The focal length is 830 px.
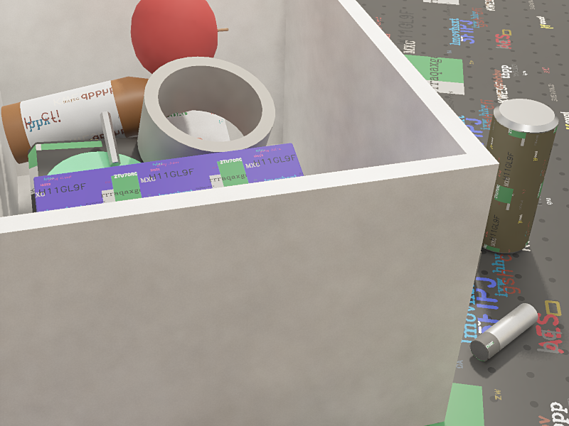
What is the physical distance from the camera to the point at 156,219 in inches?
16.60

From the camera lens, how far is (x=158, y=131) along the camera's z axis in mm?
573

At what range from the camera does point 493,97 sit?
987 mm

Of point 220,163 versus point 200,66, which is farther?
point 200,66

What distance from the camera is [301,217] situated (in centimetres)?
44.7

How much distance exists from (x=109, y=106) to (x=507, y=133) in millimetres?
320

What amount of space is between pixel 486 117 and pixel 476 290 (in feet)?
1.00

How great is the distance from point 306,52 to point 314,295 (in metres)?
0.33

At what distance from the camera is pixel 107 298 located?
1.454 feet

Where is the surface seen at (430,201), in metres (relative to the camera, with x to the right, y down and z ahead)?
(0.082, -0.007, 0.465)

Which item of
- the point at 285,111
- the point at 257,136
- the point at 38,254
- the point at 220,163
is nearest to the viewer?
the point at 38,254

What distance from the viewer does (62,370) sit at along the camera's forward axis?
0.47 meters

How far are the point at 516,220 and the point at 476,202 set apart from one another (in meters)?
0.26

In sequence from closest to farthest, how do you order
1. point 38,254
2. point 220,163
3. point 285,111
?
point 38,254, point 220,163, point 285,111

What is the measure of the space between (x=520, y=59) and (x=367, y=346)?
66.6cm

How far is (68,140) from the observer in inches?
24.71

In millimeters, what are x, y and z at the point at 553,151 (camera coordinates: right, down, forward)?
(289, -66, 892)

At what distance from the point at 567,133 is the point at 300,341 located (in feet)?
1.79

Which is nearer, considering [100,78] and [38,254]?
[38,254]

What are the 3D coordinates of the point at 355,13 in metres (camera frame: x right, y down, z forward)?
(0.053, -0.151, 0.626)

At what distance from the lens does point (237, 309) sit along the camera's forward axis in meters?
0.47

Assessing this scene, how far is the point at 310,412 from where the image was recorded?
546mm
